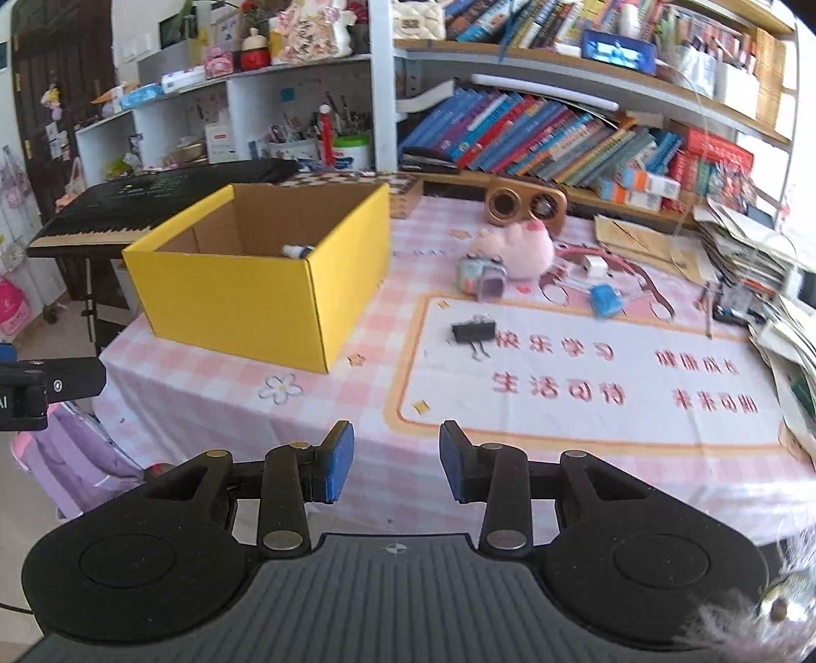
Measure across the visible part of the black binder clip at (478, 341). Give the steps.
True size ≈ 3.9 cm
Opposite edges: (470, 320), (484, 356)
Apparent size = √((484 − 470)² + (356 − 320)²) = 39 px
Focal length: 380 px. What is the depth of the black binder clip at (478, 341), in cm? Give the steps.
Distance = focal length × true size ÷ apparent size = 380 × 3.9 ÷ 39 = 38.0 cm
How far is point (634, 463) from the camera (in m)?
0.26
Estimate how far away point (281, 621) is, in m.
0.04
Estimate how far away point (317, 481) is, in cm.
9.0
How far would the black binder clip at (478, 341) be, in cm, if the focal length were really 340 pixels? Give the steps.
Distance = focal length × true size ÷ apparent size = 340 × 3.9 ÷ 39 = 34.0 cm
